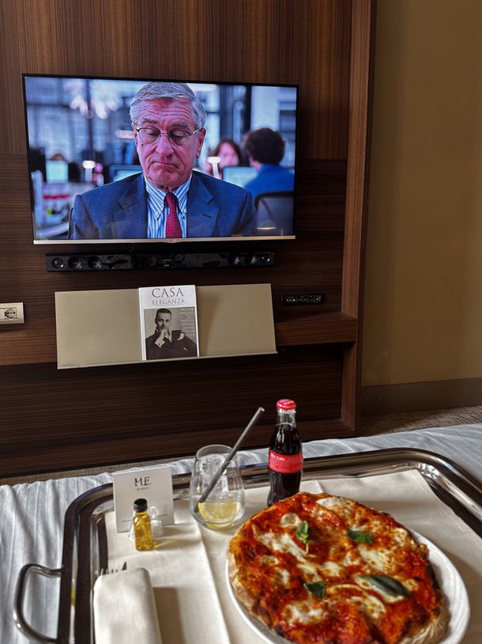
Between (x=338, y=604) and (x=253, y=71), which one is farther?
(x=253, y=71)

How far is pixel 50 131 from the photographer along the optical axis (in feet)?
6.97

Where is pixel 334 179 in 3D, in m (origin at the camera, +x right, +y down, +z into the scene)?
(0.45, -0.68, 2.58)

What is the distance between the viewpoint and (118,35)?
2.20 m

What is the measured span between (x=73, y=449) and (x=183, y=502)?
1.53 metres

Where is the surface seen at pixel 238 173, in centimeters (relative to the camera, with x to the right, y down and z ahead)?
(-1, -65, 237)

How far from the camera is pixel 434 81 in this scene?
8.97 feet

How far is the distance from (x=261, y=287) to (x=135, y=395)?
2.55ft

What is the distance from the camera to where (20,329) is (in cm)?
230

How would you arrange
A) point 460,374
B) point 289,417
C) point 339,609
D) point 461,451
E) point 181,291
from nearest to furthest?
1. point 339,609
2. point 289,417
3. point 461,451
4. point 181,291
5. point 460,374

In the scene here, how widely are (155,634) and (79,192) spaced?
1836 mm

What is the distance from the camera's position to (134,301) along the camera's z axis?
230cm

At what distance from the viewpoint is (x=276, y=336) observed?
2484mm

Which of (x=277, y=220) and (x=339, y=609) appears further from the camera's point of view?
(x=277, y=220)

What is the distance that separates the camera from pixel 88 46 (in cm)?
217

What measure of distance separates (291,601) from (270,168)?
195cm

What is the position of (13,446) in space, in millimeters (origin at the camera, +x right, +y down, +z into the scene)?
(-1029, 561, 2431)

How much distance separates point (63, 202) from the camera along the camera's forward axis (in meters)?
2.20

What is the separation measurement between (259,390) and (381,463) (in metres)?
1.52

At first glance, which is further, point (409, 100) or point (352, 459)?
point (409, 100)

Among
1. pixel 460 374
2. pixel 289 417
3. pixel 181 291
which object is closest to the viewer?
pixel 289 417

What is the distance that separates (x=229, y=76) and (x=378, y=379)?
5.75 ft

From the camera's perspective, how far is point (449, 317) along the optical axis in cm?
308
